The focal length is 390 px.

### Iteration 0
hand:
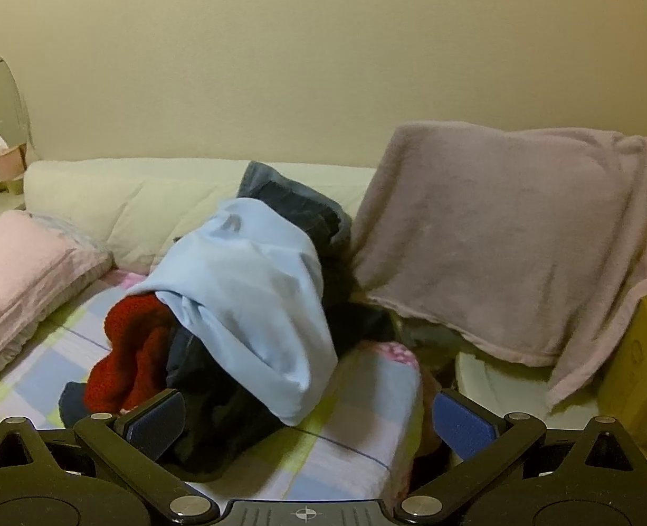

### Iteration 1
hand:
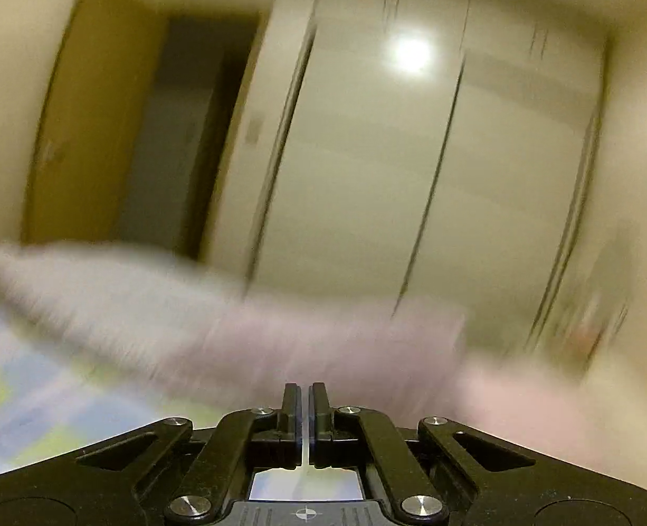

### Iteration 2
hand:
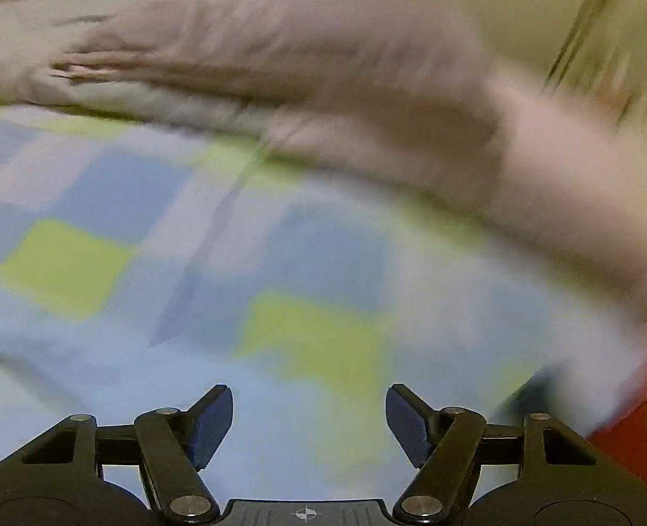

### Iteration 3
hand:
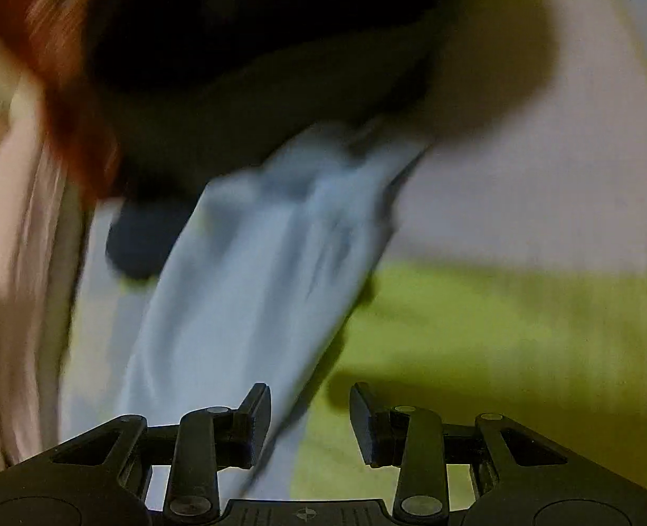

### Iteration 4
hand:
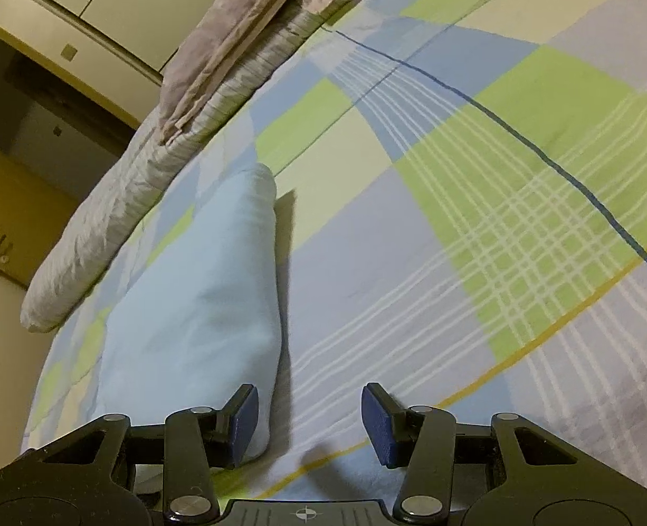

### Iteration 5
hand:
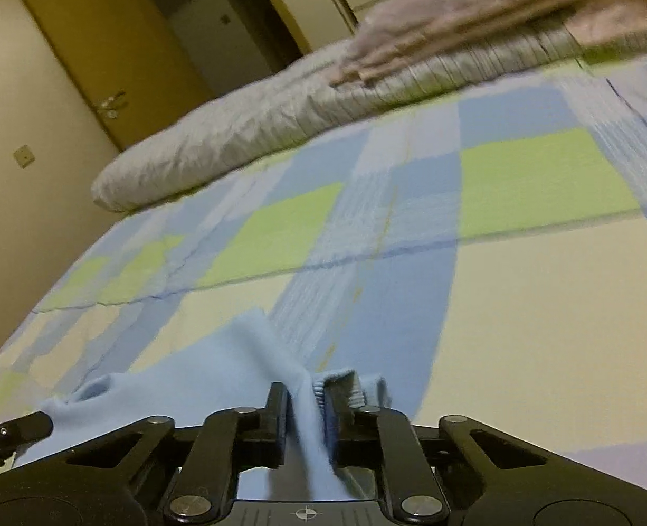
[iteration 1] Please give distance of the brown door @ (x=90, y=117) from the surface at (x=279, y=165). approximately 117.9 centimeters
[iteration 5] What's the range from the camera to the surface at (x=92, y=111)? approximately 159.3 centimeters
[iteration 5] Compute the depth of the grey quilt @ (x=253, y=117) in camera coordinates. approximately 73.5 centimeters
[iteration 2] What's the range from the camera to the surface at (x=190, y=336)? approximately 33.8 centimeters
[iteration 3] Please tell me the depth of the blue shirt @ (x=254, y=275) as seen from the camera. approximately 21.5 centimeters
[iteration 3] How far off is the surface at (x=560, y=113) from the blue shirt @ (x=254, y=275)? approximately 17.0 centimeters
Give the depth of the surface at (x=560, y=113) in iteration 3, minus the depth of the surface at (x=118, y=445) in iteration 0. 4.5 centimeters
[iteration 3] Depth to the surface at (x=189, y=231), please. approximately 23.7 centimeters
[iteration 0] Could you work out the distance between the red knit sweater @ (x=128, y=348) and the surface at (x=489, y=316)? approximately 55.5 centimeters
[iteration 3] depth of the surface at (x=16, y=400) approximately 46.8 centimeters
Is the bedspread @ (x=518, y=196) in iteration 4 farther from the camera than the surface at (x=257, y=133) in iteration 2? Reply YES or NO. NO
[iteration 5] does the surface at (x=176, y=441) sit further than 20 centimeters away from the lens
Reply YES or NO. NO
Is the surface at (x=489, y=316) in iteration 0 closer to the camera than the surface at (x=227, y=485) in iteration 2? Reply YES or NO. NO
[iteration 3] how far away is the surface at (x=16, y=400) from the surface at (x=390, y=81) approximately 68.7 centimeters
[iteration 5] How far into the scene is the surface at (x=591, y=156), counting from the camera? approximately 27.9 centimeters
